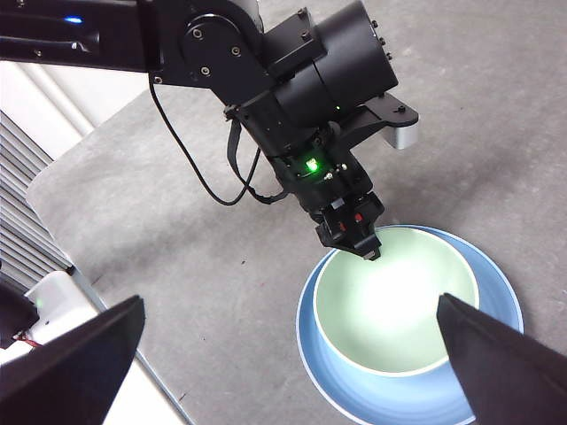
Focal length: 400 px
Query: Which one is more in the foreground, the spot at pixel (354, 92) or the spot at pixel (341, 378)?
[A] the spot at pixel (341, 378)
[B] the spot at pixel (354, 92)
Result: [B]
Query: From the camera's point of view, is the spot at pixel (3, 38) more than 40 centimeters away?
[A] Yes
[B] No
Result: [B]
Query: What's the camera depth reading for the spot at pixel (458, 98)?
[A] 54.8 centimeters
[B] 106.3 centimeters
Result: [A]
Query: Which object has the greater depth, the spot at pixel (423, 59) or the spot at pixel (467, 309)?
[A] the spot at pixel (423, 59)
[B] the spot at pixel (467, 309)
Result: [A]
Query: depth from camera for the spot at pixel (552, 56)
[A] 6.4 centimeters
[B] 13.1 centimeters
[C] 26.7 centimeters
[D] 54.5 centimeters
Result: [D]
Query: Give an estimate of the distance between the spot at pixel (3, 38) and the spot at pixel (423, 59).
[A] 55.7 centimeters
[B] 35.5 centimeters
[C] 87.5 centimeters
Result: [A]
